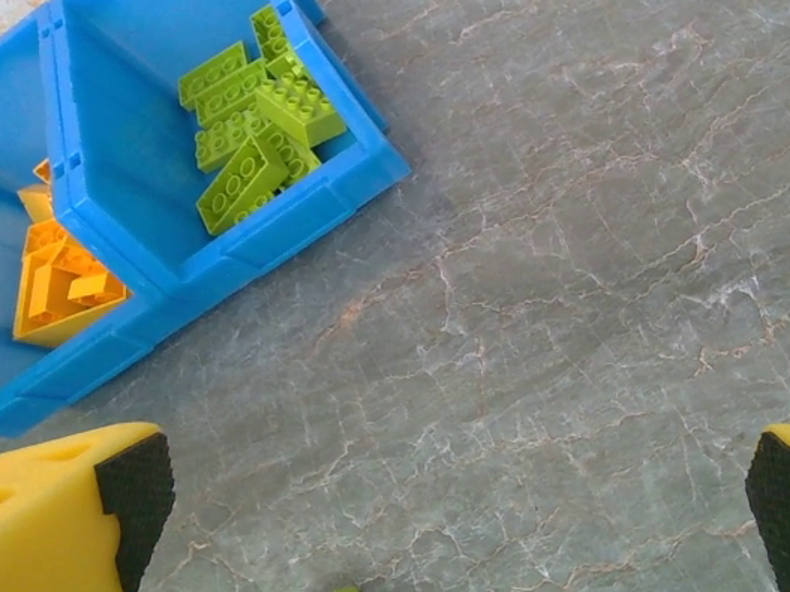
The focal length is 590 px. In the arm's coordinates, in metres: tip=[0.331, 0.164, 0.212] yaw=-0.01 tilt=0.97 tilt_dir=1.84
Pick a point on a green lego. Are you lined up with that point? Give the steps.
Green lego: at (252, 174)
Where the gripper would land if it went straight down: (628, 496)
Offset right in the picture ≈ -0.205 m
Offset up in the picture ≈ 0.191 m
Picture right, in the arm's axes = (cos(yaw), sin(yaw)) = (cos(-0.01), sin(-0.01)) = (1.000, -0.010)
Picture up, in the arm's axes = (-sin(yaw), cos(yaw)) = (0.010, 1.000)
Move = offset right * picture right + offset up * picture up = -0.205 * (1.000, -0.010) + 0.191 * (0.010, 1.000) = (-0.203, 0.193) m
New position = tip + move = (0.331, 0.164) + (-0.203, 0.193) = (0.128, 0.357) m
Distance to move = sqrt((-0.203)^2 + 0.193^2) = 0.280 m
Lined up (within 0.02 m)? 0.280 >= 0.02, so no
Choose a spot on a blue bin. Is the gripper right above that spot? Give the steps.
Blue bin: at (77, 86)
Where the gripper would land if it went straight down: (628, 496)
Offset right in the picture ≈ -0.281 m
Offset up in the picture ≈ 0.228 m
Picture right, in the arm's axes = (cos(yaw), sin(yaw)) = (cos(-0.01), sin(-0.01)) = (1.000, -0.010)
Picture up, in the arm's axes = (-sin(yaw), cos(yaw)) = (0.010, 1.000)
Move = offset right * picture right + offset up * picture up = -0.281 * (1.000, -0.010) + 0.228 * (0.010, 1.000) = (-0.279, 0.231) m
New position = tip + move = (0.331, 0.164) + (-0.279, 0.231) = (0.052, 0.395) m
Distance to move = sqrt((-0.279)^2 + 0.231^2) = 0.362 m
Lined up (within 0.02 m)? 0.362 >= 0.02, so no
